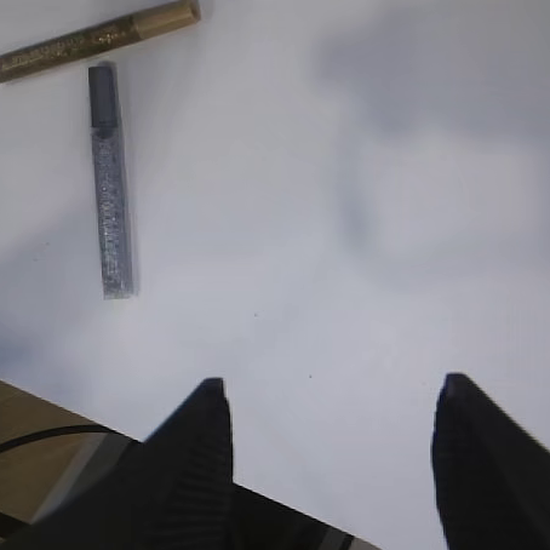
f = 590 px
**Question:** Using screen coordinates where y increases downward, is the dy needed to move a cursor from the gold glue seen at (x=93, y=40) to the silver glue seen at (x=109, y=182) positive or negative?
**Answer:** positive

**Question:** If only the right half of the picture were kept, would the silver glue seen at (x=109, y=182) be cropped out?
**Answer:** yes

